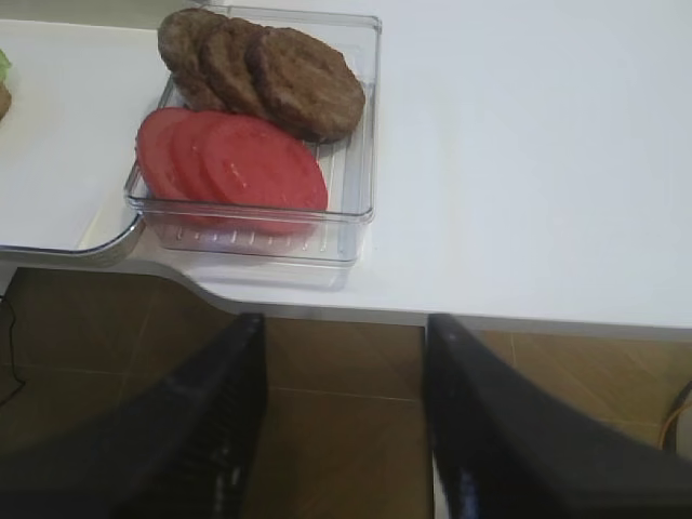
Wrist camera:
<question>As seen in the photo, which lies farther from the camera: the point at (527, 322) or the point at (296, 486)? Answer in a sentence.</question>
<answer>In terms of distance to the camera, between the point at (527, 322) and the point at (296, 486) the larger belongs to the point at (296, 486).</answer>
<question>Given the point at (320, 70) and the point at (333, 447), return the one farther from the camera. Answer in a sentence.</question>
<answer>Ranking the point at (320, 70) and the point at (333, 447) by depth, the farther comes out as the point at (333, 447).</answer>
<question>How far away from the viewer does the point at (671, 280) sit? Use cm. A rough figure will do. Answer in a sentence.</question>
<answer>The depth at the point at (671, 280) is 33 centimeters.</answer>
<question>What's the z-distance of the point at (148, 381) from the camera? Use cm. A rough figure will do. Answer in a sentence.</question>
<answer>The distance between the camera and the point at (148, 381) comes out to 109 centimeters.</answer>
<question>Give the 3D distance separating the point at (333, 447) and the point at (320, 70). Use cm. A rough figure will do. Answer in a sentence.</question>
<answer>The point at (320, 70) lies at a distance from the point at (333, 447) of about 82 centimeters.</answer>
<question>How far into the scene is the point at (500, 41), counting from the camera? Use cm. A rough figure will do. Answer in a sentence.</question>
<answer>The point at (500, 41) appears at a camera distance of 47 centimeters.</answer>
